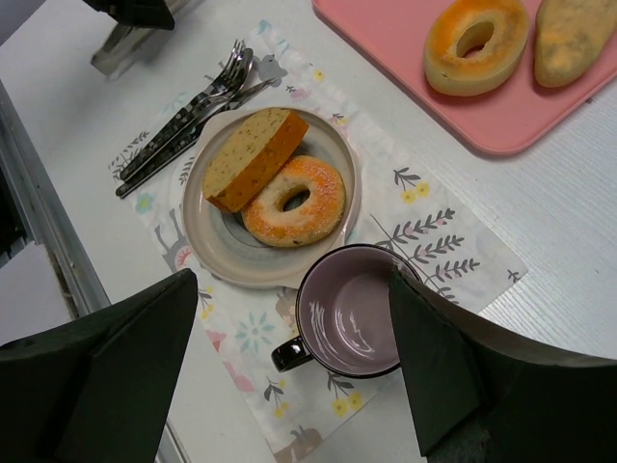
(1) Which sits further from the lens, the sugary donut at (294, 200) or the spot at (559, 278)?
Solution: the sugary donut at (294, 200)
(2) Find the distance between the purple mug at (347, 313) and the camera. In mm, please.
Solution: 319mm
(3) what is distance of the spot at (234, 168) to the camera
In mm, please.
Solution: 344mm
(4) Given the spot at (315, 340) and the plate at (217, 253), return the one closer to the camera.
Solution: the spot at (315, 340)
